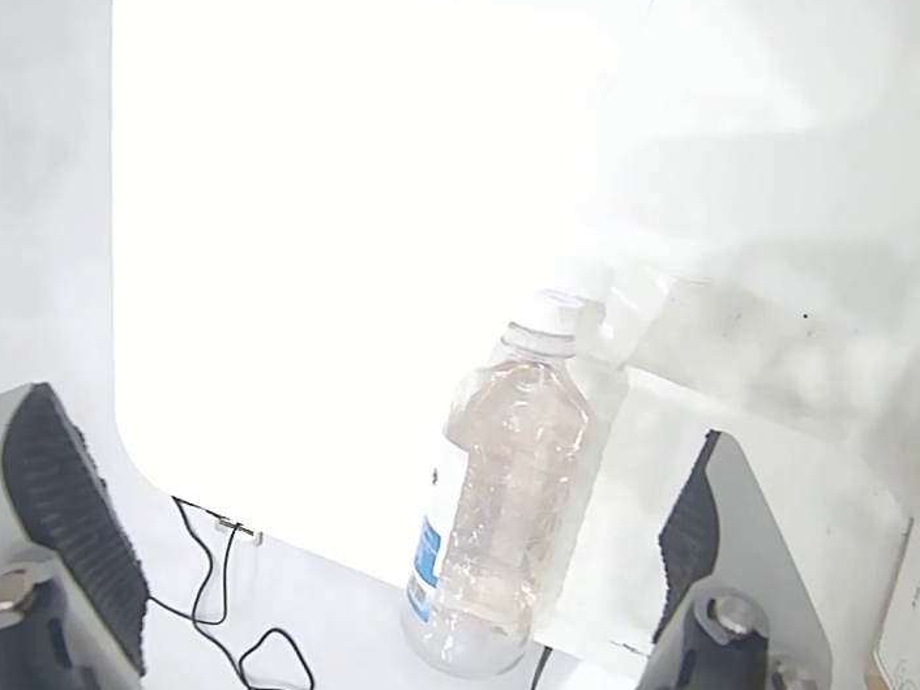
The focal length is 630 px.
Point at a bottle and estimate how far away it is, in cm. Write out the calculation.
Position in the image: (516, 428)
Opposite edges: (454, 673), (551, 293)
Span in pixels = √((551 − 454)² + (673 − 293)²) = 392 px
Actual span ≈ 18.3 cm
Depth = focal length × actual span ÷ span in pixels = 630 × 18.3 ÷ 392 = 29.4 cm
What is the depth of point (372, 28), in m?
0.28
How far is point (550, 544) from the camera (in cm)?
28.9
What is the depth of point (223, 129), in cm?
32.9
